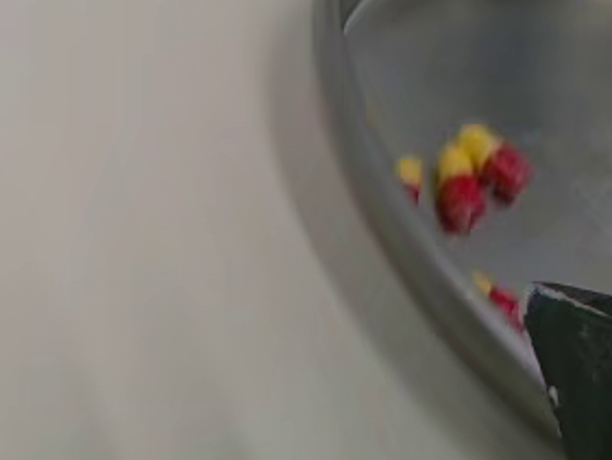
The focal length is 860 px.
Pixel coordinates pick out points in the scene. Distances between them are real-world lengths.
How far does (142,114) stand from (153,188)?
2.0 cm

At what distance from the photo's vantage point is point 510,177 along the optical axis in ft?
0.610

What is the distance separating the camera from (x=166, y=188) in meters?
0.178

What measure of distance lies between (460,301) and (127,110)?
8.2 centimetres

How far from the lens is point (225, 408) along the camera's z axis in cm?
15.3

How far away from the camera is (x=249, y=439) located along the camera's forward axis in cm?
15.1

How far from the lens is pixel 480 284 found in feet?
0.546

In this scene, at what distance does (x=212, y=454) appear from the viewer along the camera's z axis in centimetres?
14.8

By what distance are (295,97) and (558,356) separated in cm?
10.9

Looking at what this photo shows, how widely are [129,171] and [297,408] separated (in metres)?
0.062

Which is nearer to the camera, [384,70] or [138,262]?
[138,262]

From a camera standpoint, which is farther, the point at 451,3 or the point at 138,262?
the point at 451,3

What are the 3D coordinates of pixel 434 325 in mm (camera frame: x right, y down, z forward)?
(24, 18, 169)

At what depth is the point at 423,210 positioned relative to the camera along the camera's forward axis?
184 mm

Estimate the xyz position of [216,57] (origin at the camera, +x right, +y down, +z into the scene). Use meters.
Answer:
(-0.021, -0.040, 0.199)

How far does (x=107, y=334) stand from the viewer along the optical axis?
0.519ft

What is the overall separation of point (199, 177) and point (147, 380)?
0.047m

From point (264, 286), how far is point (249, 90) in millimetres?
50

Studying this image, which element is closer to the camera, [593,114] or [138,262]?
[138,262]

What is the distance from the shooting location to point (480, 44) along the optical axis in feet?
0.693

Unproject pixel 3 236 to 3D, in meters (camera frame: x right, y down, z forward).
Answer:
(-0.061, 0.001, 0.167)
